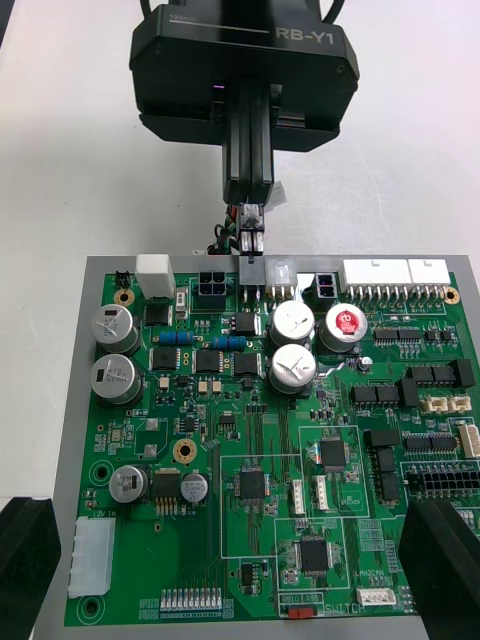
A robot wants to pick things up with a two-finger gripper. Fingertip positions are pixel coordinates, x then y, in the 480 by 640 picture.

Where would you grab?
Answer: [[138, 442], [144, 525]]

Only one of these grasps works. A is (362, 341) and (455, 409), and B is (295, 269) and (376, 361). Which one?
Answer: B

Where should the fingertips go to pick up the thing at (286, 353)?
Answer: [[288, 256], [329, 427]]

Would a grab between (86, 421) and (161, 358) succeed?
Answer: Yes

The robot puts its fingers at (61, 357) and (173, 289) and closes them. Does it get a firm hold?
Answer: No

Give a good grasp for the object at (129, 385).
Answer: [[76, 402], [164, 367]]

